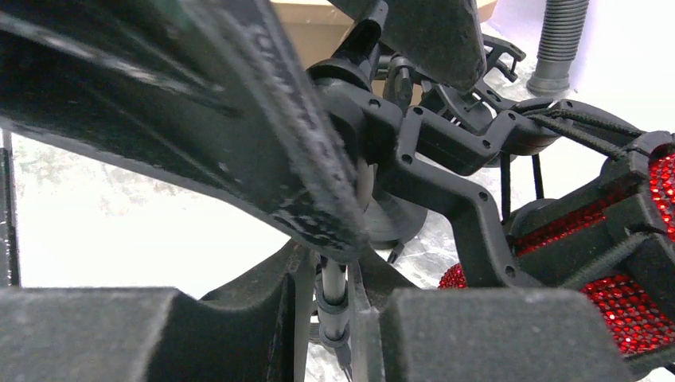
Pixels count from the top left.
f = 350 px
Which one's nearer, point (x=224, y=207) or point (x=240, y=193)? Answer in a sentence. The closer one is point (x=240, y=193).
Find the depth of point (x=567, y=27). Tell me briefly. Roughly 17 inches.
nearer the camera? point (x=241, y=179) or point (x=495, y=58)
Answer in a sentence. Point (x=241, y=179) is closer to the camera.
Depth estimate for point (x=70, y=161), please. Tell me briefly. 16 inches, roughly.
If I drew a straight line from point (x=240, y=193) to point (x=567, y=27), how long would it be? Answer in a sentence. I'd say 20 inches.
